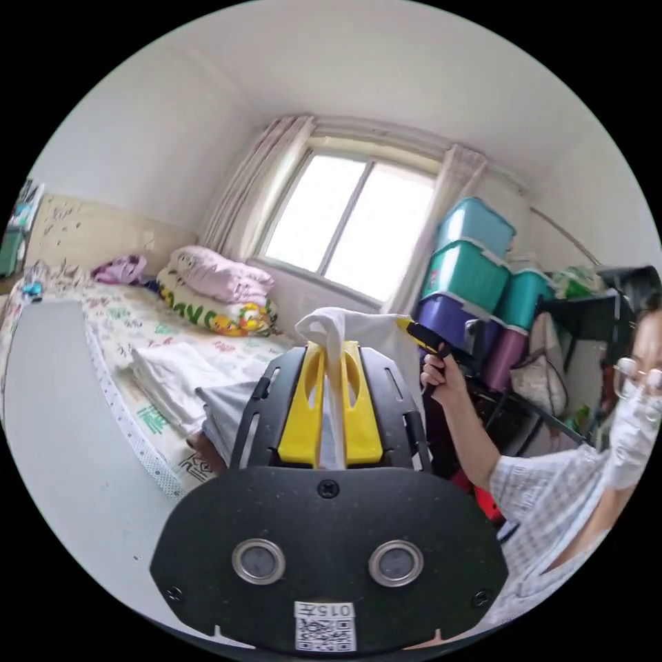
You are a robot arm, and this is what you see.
(1) is the surface at column 229, row 266 behind the surface at column 271, row 323 depth-wise
(Y/N)
Solution: N.
(2) What's the z-distance of the surface at column 340, row 249 from the camera, in centimetres?
Solution: 188 centimeters.
(3) distance camera the surface at column 433, row 483
(in centimetres)
Solution: 4 centimeters.
